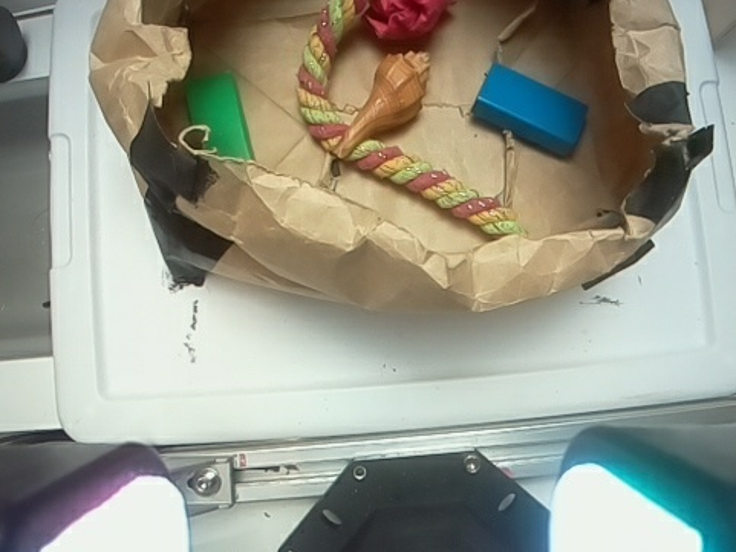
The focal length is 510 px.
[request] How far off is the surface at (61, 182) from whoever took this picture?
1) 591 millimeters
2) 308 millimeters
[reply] 2
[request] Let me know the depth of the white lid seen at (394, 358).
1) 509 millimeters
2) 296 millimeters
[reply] 2
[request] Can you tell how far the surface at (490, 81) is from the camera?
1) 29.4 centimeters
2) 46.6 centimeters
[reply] 1
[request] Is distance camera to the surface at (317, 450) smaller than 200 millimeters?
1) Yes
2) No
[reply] 2
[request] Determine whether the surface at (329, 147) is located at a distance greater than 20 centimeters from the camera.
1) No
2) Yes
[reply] 2
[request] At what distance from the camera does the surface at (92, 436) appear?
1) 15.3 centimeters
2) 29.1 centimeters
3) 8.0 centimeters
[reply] 2
